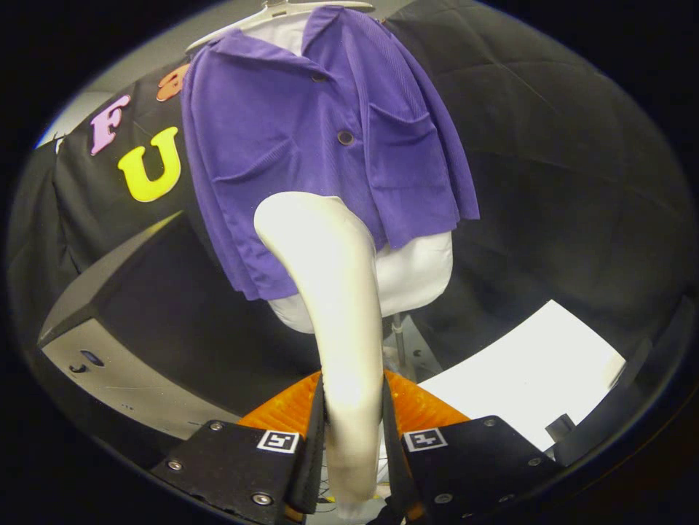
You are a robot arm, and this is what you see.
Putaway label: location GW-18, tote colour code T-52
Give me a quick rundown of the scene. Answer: A gripper is holding a long, curved white object in front of a purple jacket on a white torso form. Dark fabric hangs behind it, with some colourful letters at the upper left. There's a dark and grey boxy object at the lower left and a flat white surface at the lower right.
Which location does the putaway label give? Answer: The label gives location GW-18.
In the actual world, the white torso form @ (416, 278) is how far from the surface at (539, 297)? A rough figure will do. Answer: 0.58 m.
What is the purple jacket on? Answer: A white torso form
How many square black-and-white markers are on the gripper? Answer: There are two, one on each side.
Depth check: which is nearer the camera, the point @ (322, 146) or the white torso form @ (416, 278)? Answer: The point @ (322, 146).
